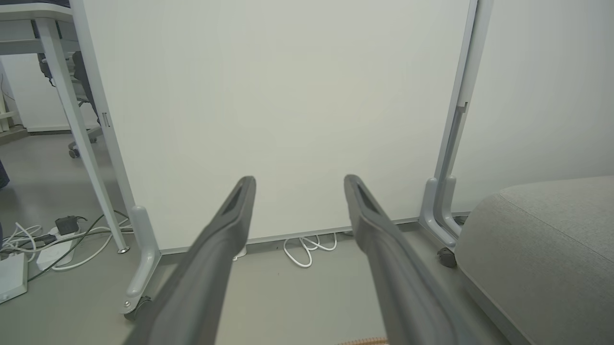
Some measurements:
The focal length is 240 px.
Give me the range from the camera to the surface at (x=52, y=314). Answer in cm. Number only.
60.5

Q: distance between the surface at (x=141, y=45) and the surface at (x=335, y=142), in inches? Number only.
21.5

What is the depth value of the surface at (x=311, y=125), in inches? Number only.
26.7

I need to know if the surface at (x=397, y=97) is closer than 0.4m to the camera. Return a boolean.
false

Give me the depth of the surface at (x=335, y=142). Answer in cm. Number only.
71.2

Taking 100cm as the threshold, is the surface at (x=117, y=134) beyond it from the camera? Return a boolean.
false

